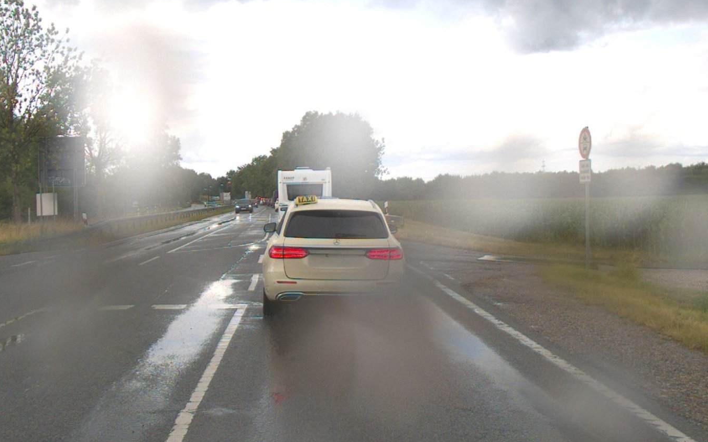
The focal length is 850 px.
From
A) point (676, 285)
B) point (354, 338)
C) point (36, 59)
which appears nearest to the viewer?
point (354, 338)

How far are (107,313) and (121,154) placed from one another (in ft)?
163

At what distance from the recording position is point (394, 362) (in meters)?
8.07

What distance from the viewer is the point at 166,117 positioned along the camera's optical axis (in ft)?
200

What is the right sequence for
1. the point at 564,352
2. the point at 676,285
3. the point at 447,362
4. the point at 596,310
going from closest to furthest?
the point at 447,362 → the point at 564,352 → the point at 596,310 → the point at 676,285

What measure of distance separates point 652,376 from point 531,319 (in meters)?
3.45

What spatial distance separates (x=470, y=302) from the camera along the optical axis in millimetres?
12691

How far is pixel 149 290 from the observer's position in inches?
558

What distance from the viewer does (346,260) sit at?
10096 millimetres

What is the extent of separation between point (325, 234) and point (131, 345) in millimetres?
2579

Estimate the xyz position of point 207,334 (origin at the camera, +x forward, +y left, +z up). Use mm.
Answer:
(9641, 1674, -1236)

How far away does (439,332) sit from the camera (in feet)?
32.6

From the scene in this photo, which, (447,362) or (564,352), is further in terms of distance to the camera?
(564,352)

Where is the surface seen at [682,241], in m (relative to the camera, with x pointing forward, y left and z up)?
(27.74, -10.50, -0.63)

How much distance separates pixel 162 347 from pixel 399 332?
278cm

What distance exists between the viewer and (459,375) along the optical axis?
301 inches

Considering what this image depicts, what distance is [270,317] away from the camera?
10268 millimetres

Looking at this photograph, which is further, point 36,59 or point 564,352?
point 36,59

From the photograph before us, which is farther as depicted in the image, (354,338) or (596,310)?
(596,310)

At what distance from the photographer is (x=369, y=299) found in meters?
9.99

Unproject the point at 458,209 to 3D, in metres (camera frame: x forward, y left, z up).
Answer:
(55.62, -6.83, 0.72)

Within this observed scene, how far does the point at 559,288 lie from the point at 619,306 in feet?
8.54

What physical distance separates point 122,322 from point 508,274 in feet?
30.9
